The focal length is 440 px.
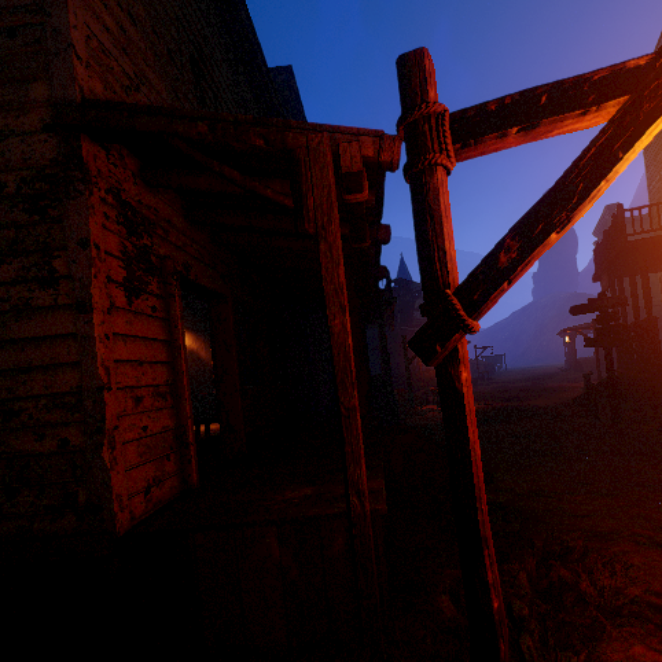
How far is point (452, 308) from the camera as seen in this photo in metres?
1.74

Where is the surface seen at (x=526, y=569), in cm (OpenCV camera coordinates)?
(151, 184, 315)

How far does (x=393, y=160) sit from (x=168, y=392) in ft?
9.63

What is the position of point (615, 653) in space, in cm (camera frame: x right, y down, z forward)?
(185, 209, 257)

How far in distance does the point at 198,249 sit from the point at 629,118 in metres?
4.92

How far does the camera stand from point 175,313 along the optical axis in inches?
179

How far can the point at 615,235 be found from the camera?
42.8 ft

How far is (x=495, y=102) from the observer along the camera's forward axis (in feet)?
6.12

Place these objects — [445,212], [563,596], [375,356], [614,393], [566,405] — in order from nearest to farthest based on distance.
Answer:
[445,212] < [563,596] < [614,393] < [566,405] < [375,356]

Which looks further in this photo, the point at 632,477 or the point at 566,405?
the point at 566,405

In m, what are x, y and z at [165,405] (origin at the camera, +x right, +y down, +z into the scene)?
(-1.53, 0.72, 4.22)

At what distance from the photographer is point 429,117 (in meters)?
1.97

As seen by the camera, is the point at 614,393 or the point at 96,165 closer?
the point at 96,165

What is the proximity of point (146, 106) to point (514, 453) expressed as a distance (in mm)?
8268

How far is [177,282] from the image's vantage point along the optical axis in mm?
4620

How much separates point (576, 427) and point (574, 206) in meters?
10.8

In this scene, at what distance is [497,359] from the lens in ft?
182

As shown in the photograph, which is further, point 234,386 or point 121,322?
point 234,386

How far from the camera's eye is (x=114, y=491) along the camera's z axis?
3.26 metres

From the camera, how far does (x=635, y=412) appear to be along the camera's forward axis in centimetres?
1160

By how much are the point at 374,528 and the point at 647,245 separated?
12812 millimetres

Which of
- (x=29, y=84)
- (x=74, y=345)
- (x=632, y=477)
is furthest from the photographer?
(x=632, y=477)

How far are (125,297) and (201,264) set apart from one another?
75.9 inches
